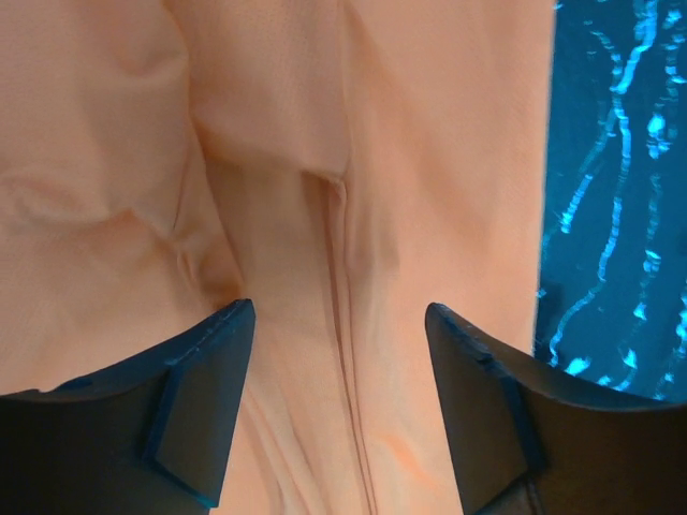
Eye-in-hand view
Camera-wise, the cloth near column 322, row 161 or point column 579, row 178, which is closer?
The cloth near column 322, row 161.
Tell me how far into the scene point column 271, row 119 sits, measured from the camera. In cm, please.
12.9 centimeters.
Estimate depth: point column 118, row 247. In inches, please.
5.4 inches.
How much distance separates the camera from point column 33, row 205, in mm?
120 millimeters.
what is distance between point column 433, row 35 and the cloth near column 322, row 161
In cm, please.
5.7 centimeters.
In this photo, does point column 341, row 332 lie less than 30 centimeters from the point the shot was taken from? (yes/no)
Yes.
